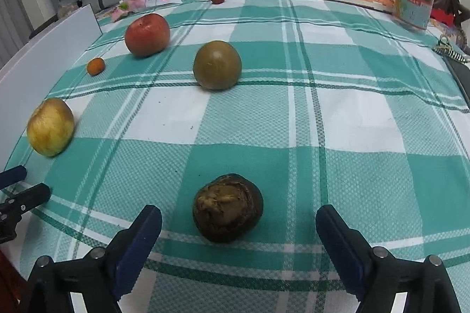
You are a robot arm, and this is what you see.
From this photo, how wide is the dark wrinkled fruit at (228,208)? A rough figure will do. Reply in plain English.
I'd put it at 41 mm.
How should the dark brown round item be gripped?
Close the fingers gently around its sides, since squeezing hard could crush it.
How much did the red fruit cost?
I can't tell the red fruit's price from a photo.
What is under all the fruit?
It's a green and white checked tablecloth.
